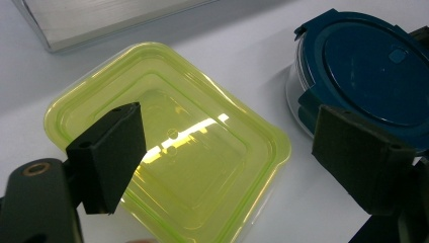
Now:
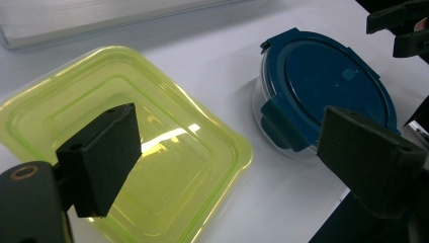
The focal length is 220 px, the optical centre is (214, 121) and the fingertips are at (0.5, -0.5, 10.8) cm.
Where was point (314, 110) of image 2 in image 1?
[358, 98]
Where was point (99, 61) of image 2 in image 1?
[132, 59]
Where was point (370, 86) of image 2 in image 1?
[424, 68]
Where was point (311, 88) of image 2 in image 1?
[353, 74]
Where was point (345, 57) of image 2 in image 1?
[392, 37]
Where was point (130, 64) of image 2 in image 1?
[162, 59]
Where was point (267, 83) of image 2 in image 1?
[304, 72]
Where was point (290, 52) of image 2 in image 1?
[329, 36]
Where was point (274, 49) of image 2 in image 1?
[310, 34]
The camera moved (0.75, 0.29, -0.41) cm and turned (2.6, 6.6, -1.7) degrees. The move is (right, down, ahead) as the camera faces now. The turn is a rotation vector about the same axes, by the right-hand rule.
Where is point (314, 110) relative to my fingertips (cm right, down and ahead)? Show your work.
In image 1: (358, 98)
Lens distortion: small, but the shift is too small to rely on once the turn is undone
Depth ≈ 19.2 cm
Right of the camera = (x − centre x) × depth / focal length = (314 − 214) × 19.2 / 220 = 8.7 cm
Down from the camera = (y − centre y) × depth / focal length = (110 − 121) × 19.2 / 220 = -1.0 cm
From the fingertips = (right, down, depth) − fingertips = (8.7, -1.0, 19.2) − (0.5, -0.5, 10.8) = (8.2, -0.5, 8.4) cm
Between the fingers? no
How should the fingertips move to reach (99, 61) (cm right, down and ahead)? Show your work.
In image 1: (132, 59)
Lens distortion: small
With the camera's turn undone = (132, 59) rotated by (-2.6, -6.6, 1.7) degrees = (105, 64)
Parallax in x = 105 − 99 = 6 px, too small to triangulate
Depth ≈ 17.6 cm
Right of the camera = (x − centre x) × depth / focal length = (99 − 214) × 17.6 / 220 = -9.2 cm
Down from the camera = (y − centre y) × depth / focal length = (61 − 121) × 17.6 / 220 = -4.8 cm
From the fingertips = (right, down, depth) − fingertips = (-9.2, -4.8, 17.6) − (0.5, -0.5, 10.8) = (-9.7, -4.3, 6.8) cm
Between the fingers? no
